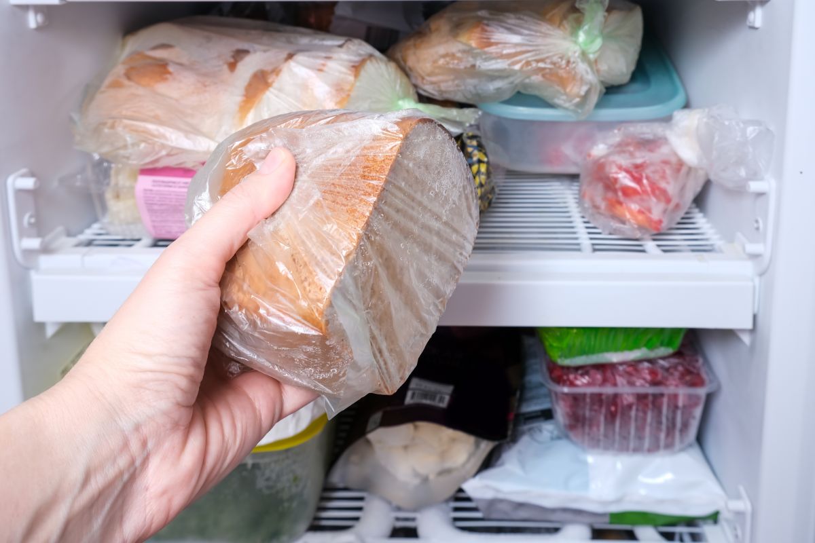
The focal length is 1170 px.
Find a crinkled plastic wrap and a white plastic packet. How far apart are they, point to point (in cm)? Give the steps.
Crinkled plastic wrap: at (229, 85), depth ≈ 74.8 cm
White plastic packet: at (596, 480), depth ≈ 81.3 cm
Offset across the image ≈ 36.0 cm
Depth offset = 81.3 − 74.8 = 6.5 cm
Distance = √(offset across the image² + depth offset²) = √(36.0² + 6.5²) = 36.6 cm
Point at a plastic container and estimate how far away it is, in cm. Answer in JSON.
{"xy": [570, 138], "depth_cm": 83.5}
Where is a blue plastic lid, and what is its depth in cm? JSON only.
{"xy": [617, 100], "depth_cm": 83.3}
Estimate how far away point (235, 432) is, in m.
0.635
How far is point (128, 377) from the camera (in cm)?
58.0
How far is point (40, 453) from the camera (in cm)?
55.8
